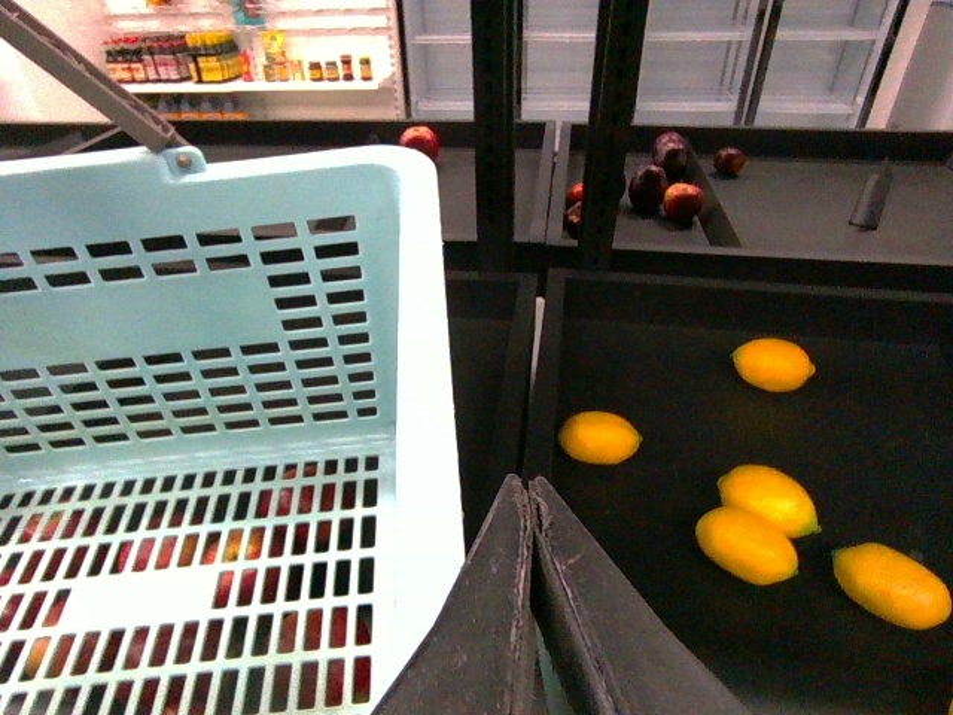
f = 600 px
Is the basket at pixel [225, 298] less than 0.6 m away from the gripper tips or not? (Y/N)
Y.
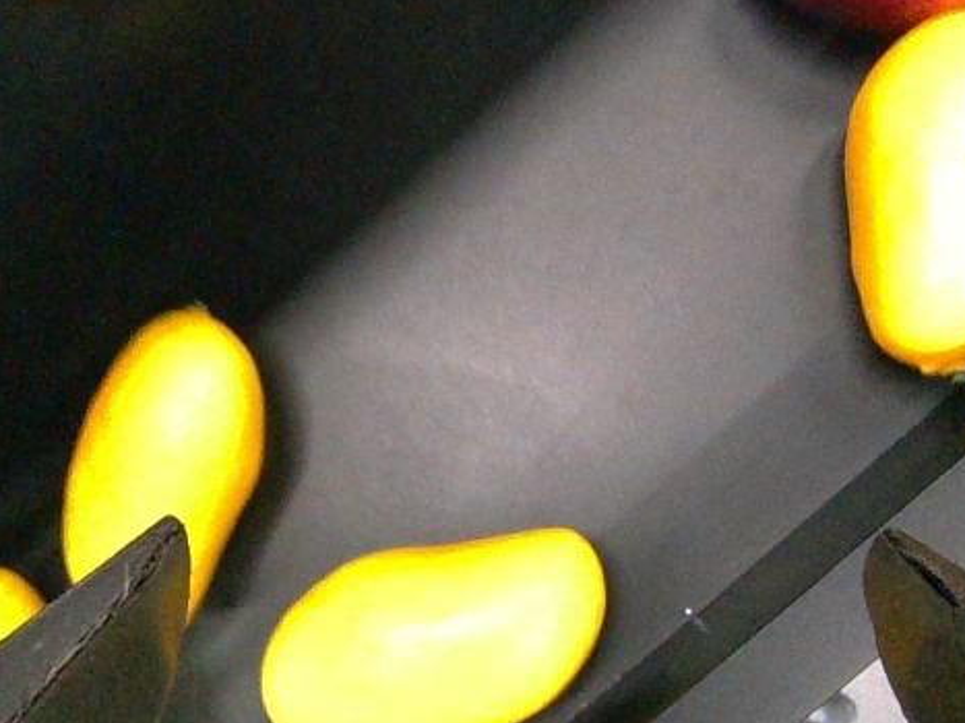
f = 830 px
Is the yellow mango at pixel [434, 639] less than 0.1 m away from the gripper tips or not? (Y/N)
N.
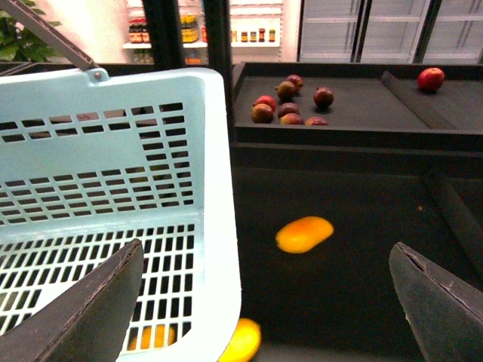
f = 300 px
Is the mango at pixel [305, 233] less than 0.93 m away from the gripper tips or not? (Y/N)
Y.
